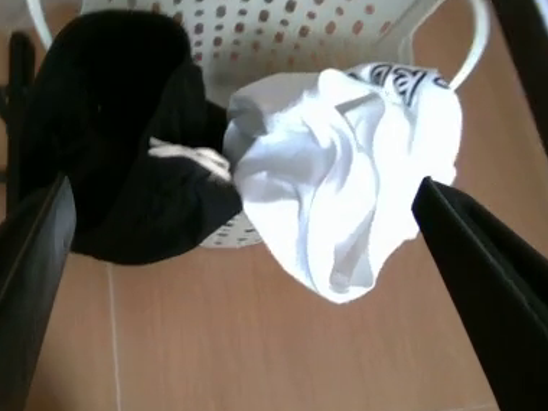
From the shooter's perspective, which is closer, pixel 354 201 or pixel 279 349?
pixel 354 201

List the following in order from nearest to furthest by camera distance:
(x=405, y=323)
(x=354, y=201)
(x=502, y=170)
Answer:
(x=354, y=201), (x=405, y=323), (x=502, y=170)

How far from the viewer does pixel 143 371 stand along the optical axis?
27.08 inches

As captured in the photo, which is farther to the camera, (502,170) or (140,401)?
(502,170)

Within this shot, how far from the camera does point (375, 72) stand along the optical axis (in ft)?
1.700

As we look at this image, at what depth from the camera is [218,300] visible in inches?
29.66

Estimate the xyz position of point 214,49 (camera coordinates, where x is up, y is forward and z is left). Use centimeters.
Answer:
(26.0, 78.4, 10.1)

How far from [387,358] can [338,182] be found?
440mm

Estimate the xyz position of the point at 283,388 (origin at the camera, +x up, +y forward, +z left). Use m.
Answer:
(-0.284, 0.726, -0.014)

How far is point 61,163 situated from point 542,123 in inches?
36.44

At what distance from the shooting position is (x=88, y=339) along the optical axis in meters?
0.687

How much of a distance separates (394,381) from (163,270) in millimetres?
410

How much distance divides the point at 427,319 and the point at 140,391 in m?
0.485

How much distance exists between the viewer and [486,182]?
3.111ft

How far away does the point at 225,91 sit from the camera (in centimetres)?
84.3

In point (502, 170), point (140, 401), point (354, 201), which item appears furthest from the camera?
point (502, 170)

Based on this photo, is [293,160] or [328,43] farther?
[328,43]

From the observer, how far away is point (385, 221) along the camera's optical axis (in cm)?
48.2

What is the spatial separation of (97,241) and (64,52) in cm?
19.0

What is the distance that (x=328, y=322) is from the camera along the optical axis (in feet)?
2.564

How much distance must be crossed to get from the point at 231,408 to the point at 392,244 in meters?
0.382

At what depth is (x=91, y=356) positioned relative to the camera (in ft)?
2.226

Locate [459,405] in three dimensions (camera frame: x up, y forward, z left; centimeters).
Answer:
(-32.0, 77.9, -29.2)
